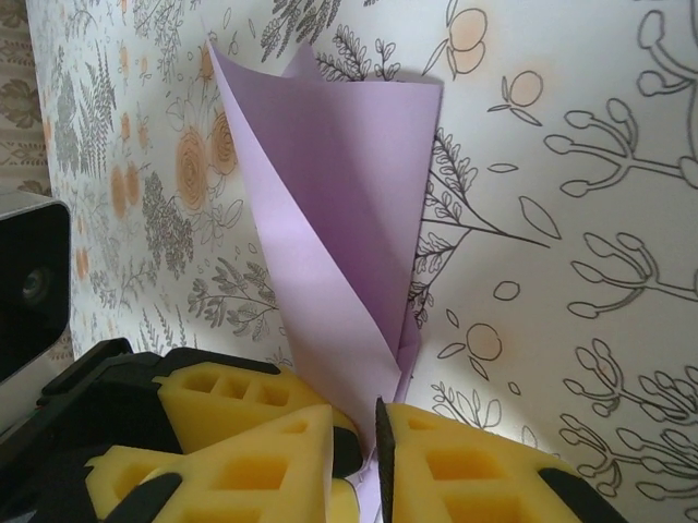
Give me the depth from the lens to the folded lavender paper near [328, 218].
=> 12.1cm
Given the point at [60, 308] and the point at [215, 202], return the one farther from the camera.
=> The point at [215, 202]
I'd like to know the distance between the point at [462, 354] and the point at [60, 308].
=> 11.5cm
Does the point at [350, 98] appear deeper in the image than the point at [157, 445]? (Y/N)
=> N
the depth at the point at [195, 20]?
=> 19.2cm
